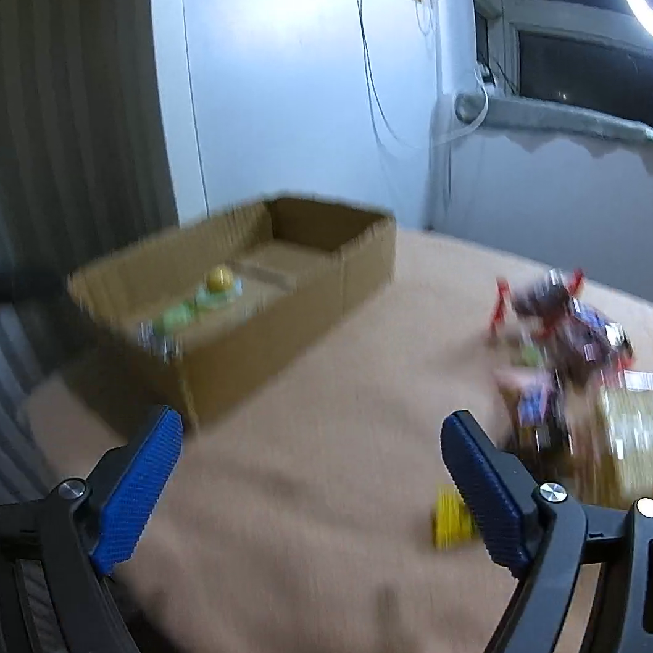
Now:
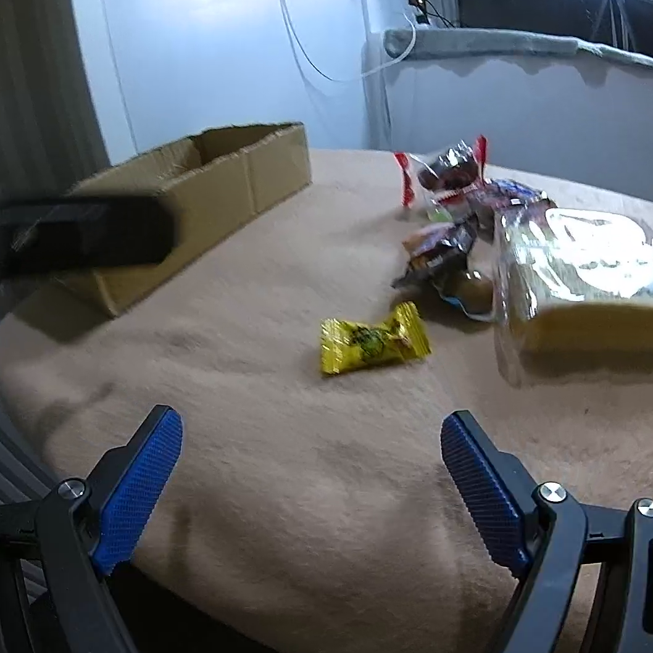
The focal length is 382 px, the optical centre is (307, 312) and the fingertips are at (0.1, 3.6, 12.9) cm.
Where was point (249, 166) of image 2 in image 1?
[345, 273]
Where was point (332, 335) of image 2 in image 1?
[445, 508]
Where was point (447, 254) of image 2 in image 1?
[552, 430]
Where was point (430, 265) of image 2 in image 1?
[537, 441]
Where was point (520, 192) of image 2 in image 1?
[605, 335]
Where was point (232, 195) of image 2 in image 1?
[325, 302]
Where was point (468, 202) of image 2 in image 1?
[557, 341]
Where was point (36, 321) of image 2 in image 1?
[90, 398]
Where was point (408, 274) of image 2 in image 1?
[512, 442]
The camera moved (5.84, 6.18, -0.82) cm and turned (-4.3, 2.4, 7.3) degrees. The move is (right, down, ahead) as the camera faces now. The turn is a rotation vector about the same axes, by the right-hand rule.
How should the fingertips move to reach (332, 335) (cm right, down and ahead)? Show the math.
In image 1: (445, 508)
Lens distortion: too large to triangulate
Depth by eye: about 17.2 cm
Right of the camera = (x - centre x) * depth / focal length = (332 - 307) * 17.2 / 382 = 1.1 cm
Down from the camera = (y - centre y) * depth / focal length = (335 - 312) * 17.2 / 382 = 1.0 cm
Offset = (right, down, depth) - fingertips = (1.1, 1.0, 17.2) - (0.1, 3.6, 12.9) = (1.0, -2.6, 4.3) cm
Would the fingertips close on that exact spot? no
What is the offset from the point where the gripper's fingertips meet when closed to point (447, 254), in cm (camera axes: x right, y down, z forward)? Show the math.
In image 1: (552, 430)
Lens distortion: too large to triangulate
Depth by eye: about 17.8 cm
Right of the camera: about 6.9 cm
Down from the camera: about -2.9 cm
Offset = (right, down, depth) - fingertips = (6.9, -2.9, 17.8) - (0.1, 3.6, 12.9) = (6.8, -6.5, 4.9) cm
Would the fingertips close on that exact spot? no
